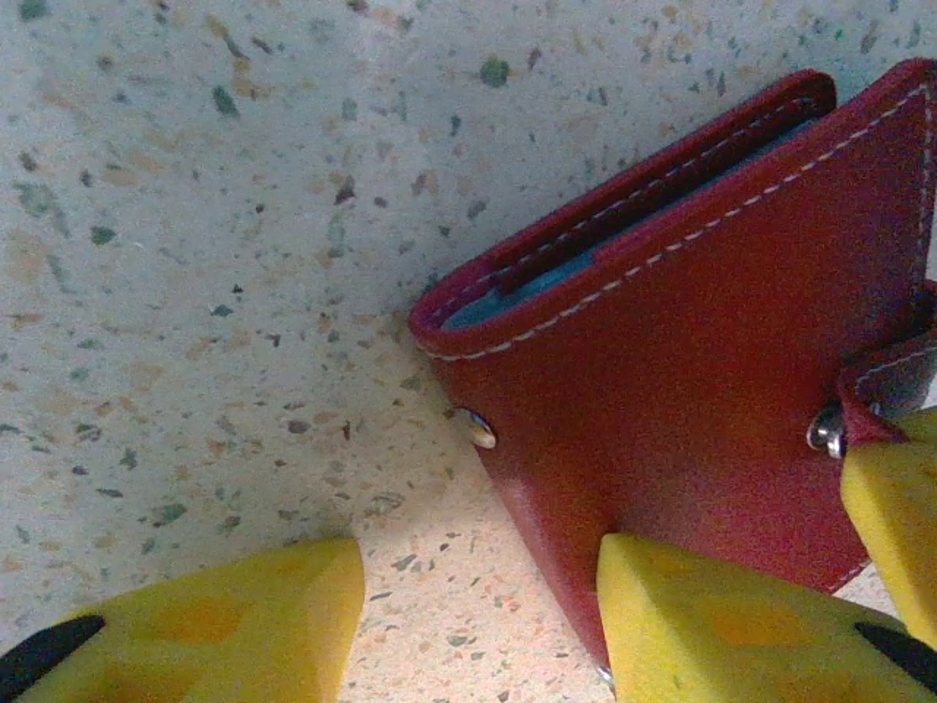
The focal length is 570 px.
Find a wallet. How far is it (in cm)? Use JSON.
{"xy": [641, 352], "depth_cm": 7.4}
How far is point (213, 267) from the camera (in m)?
0.065
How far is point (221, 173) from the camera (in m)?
0.062
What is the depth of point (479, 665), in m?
0.114
